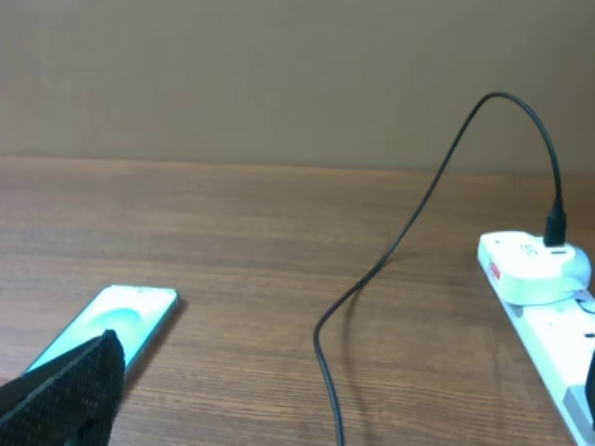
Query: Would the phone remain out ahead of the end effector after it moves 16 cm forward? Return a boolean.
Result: true
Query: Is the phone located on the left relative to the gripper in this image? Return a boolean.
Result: true
